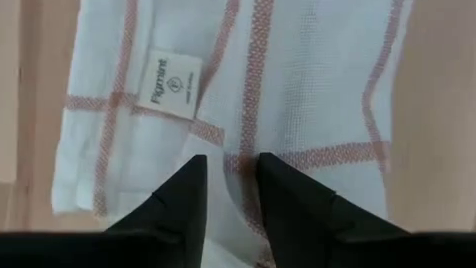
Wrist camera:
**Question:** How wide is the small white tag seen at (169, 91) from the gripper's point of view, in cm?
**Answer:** 2.3 cm

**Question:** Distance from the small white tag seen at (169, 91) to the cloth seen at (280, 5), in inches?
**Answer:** 2.1 in

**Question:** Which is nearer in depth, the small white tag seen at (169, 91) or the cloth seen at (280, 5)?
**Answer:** the cloth

